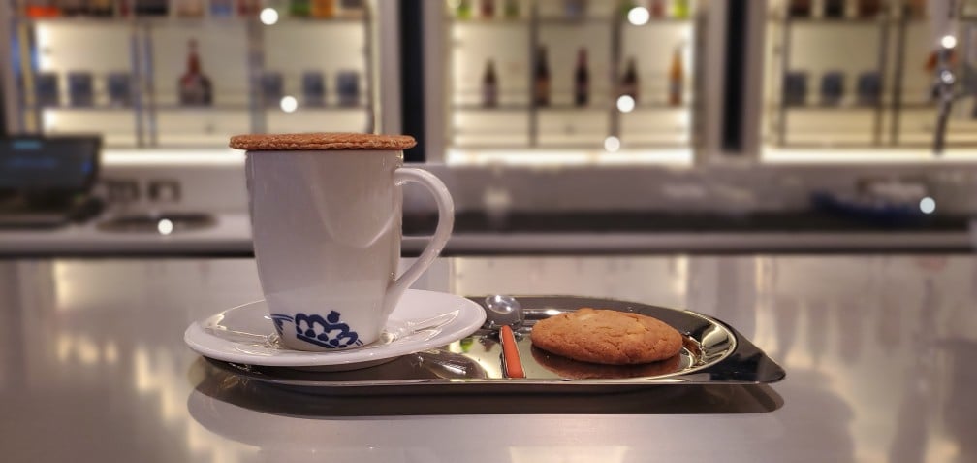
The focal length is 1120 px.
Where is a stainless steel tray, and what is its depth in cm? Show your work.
Position in the image: (539, 366)
Endpoints: (211, 362), (773, 362)
Span in the image = 773 - 211 = 562 px
True span ≈ 27.7 cm
Depth = focal length · true span / span in the image = 1120 · 27.7 / 562 = 55.2 cm
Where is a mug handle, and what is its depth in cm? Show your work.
Position in the image: (436, 238)
Endpoints: (387, 314), (436, 178)
Span in the image = √((436 - 387)² + (314 - 178)²) = 145 px
True span ≈ 7.5 cm
Depth = focal length · true span / span in the image = 1120 · 7.5 / 145 = 57.9 cm
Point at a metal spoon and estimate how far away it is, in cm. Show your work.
Position in the image: (504, 324)
Endpoints: (499, 295), (515, 377)
Span in the image = √((515 - 499)² + (377 - 295)²) = 84 px
True span ≈ 4.8 cm
Depth = focal length · true span / span in the image = 1120 · 4.8 / 84 = 64.0 cm
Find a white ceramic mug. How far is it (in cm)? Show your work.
Position in the image: (335, 241)
Endpoints: (326, 350), (341, 150)
Span in the image = √((341 - 326)² + (350 - 150)²) = 201 px
True span ≈ 9.9 cm
Depth = focal length · true span / span in the image = 1120 · 9.9 / 201 = 55.2 cm
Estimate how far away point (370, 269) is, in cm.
56.5
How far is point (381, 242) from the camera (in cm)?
56.5
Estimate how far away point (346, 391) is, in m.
0.539
